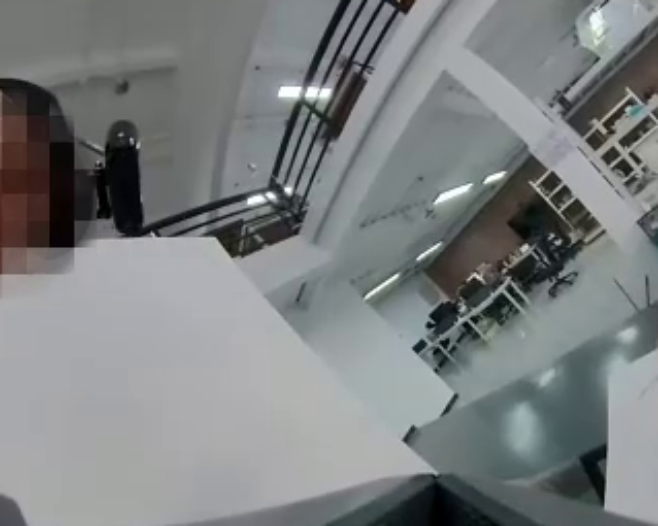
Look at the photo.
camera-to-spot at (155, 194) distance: 612 cm.
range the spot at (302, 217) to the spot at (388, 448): 355 cm.
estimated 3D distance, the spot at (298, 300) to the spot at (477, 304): 318 cm.
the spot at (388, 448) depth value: 102 cm.
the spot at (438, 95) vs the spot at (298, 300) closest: The spot at (438, 95).
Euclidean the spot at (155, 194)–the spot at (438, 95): 557 cm.
